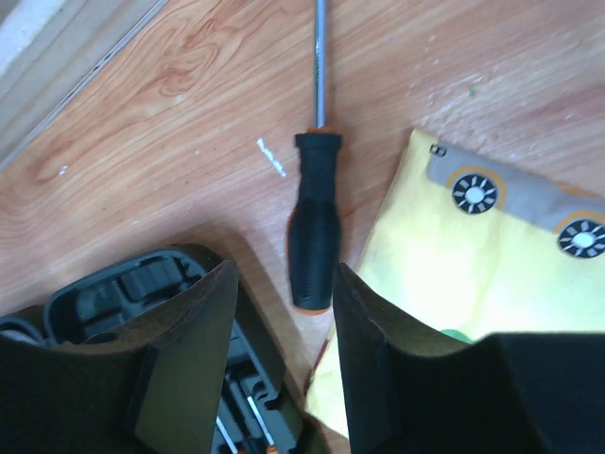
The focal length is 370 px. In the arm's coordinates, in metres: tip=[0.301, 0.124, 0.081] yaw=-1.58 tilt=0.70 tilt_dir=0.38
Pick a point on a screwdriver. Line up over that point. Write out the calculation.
Screwdriver: at (314, 229)
Where the gripper would land: (311, 246)
Error right in the picture ≈ 0.001 m
Error up in the picture ≈ 0.008 m
Picture right, in the arm's axes = (cos(yaw), sin(yaw)) = (cos(-1.58), sin(-1.58)) = (-0.009, -1.000)
Picture up, in the arm's axes = (-sin(yaw), cos(yaw)) = (1.000, -0.009)
Move = error right × picture right + error up × picture up = 0.001 × (-0.009, -1.000) + 0.008 × (1.000, -0.009) = (0.008, -0.001) m
Target = tip + move = (0.301, 0.124) + (0.008, -0.001) = (0.309, 0.123) m
Distance to move = √(0.008² + (-0.001)²) = 0.008 m
Already lined up (within 0.02 m)? 0.008 < 0.02, so yes
